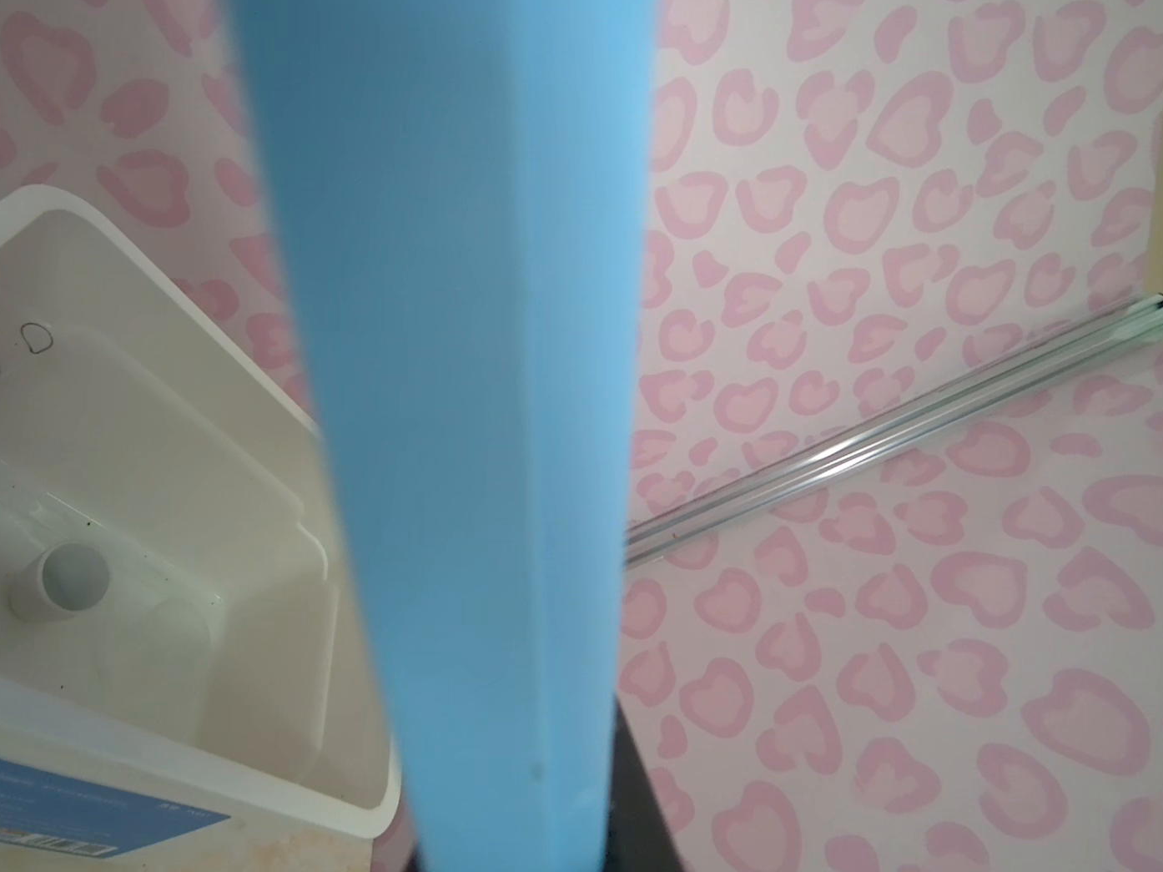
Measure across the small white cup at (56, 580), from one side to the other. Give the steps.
Physical span ≈ 4.1 cm
Edges: (44, 552), (72, 616)
Apparent span = √((72 - 44)² + (616 - 552)²) = 70 px
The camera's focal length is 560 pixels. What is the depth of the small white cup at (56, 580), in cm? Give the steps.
Distance = focal length × physical span / apparent span = 560 × 4.1 / 70 = 32.8 cm
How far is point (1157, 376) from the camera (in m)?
0.580
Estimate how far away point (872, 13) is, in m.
0.451
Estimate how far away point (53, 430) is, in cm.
37.1
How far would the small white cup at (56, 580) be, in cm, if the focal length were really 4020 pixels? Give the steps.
Distance = focal length × physical span / apparent span = 4020 × 4.1 / 70 = 235.5 cm
